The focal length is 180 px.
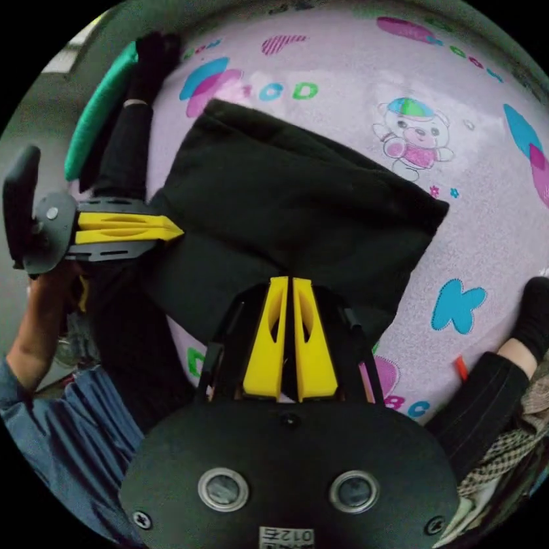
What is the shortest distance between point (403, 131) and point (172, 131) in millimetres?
422

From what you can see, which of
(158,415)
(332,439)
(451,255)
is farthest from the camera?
(158,415)

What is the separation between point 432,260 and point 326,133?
0.21 m

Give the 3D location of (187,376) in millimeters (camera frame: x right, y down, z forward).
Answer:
(-212, 240, 372)

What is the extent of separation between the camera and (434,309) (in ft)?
0.57

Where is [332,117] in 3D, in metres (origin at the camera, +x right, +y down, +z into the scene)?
(0.073, -0.211, 0.183)

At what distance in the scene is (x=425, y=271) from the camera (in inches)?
6.87

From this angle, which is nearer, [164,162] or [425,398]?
[425,398]

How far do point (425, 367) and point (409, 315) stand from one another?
0.312 ft

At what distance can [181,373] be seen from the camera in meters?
0.36

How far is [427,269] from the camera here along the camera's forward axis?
0.17 meters

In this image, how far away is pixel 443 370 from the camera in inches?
6.85

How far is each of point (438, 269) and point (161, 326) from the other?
1.600 feet

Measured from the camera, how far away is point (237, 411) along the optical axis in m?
0.05

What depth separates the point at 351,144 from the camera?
184mm

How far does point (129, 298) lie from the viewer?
28.8 centimetres

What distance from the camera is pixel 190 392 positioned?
0.36 m

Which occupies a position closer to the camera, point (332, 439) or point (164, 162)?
point (332, 439)

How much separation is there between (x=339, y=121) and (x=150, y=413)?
0.58 m

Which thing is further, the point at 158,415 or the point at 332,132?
the point at 158,415

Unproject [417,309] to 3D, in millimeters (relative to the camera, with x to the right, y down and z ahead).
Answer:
(179, 44, 184)

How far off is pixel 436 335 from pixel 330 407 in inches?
9.55

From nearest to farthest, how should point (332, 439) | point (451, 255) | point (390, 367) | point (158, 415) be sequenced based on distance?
1. point (332, 439)
2. point (451, 255)
3. point (390, 367)
4. point (158, 415)
